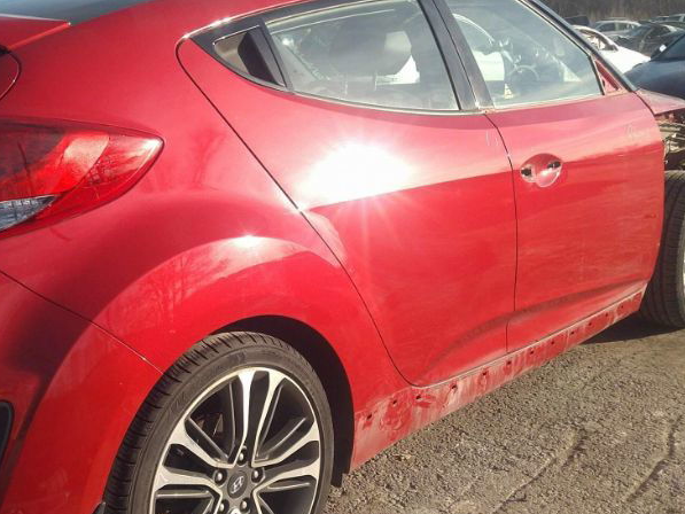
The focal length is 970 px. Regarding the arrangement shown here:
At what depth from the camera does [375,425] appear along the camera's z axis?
2.73 meters

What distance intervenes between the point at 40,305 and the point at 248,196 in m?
0.61

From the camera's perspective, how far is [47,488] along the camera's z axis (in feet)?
6.18

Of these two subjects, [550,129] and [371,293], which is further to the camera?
[550,129]

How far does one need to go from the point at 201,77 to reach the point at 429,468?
1.61 m

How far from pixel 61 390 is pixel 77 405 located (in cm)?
5

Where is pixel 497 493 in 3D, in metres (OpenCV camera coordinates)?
(0.49, 0.75, 3.10)

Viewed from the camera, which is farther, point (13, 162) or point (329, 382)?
point (329, 382)

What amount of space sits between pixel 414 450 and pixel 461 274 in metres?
0.79

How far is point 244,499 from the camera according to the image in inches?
92.7

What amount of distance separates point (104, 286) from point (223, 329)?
1.22ft

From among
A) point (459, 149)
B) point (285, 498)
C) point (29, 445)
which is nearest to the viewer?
point (29, 445)

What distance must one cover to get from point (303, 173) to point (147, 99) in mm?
455

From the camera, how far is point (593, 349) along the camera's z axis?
4.46 m

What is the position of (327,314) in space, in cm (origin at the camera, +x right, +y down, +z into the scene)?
(-4, 15, 246)

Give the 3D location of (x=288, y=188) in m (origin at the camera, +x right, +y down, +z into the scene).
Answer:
(-0.13, -0.17, 2.40)

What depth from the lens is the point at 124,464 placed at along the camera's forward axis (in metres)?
2.03

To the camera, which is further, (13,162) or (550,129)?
(550,129)

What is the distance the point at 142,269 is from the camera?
2.01 metres

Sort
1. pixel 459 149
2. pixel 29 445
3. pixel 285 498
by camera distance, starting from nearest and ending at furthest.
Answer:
pixel 29 445 → pixel 285 498 → pixel 459 149

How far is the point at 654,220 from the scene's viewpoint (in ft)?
13.4

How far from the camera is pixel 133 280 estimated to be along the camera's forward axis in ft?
6.51

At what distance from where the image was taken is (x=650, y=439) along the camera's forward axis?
11.5ft
